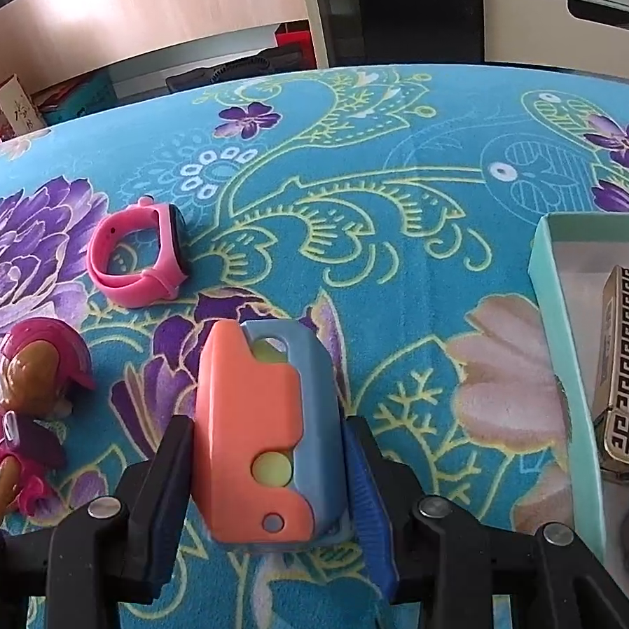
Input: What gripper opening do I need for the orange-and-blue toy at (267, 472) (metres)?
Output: My estimate is 0.037 metres.
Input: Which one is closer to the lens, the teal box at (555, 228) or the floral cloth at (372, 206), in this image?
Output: Pretty sure it's the teal box.
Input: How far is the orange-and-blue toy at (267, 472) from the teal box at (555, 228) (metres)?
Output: Best guess: 0.132 metres.
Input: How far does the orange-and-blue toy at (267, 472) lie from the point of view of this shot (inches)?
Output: Roughly 4.0 inches from the viewpoint.
